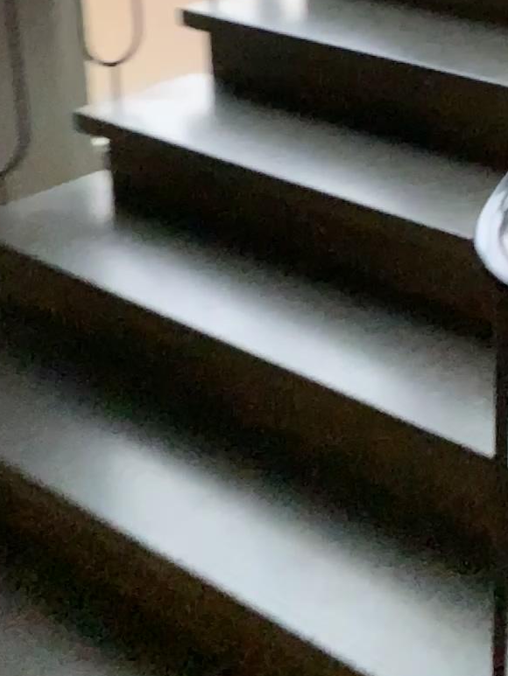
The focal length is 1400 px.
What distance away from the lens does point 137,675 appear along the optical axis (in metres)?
2.11

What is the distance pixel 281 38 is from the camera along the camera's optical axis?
286 centimetres

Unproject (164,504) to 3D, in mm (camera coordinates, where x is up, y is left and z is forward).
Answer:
(-251, 137, 2211)

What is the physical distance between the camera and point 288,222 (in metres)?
2.62

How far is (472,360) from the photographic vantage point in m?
2.22

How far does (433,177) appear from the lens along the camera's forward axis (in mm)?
2492

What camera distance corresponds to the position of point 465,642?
6.12 ft

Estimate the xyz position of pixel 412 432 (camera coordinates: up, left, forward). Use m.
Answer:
(-0.14, -0.23, 2.06)

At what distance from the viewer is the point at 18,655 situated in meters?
2.15

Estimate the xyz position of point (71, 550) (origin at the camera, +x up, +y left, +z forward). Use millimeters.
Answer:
(-325, 282, 2266)

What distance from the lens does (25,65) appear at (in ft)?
10.5

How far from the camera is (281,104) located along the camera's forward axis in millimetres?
2921
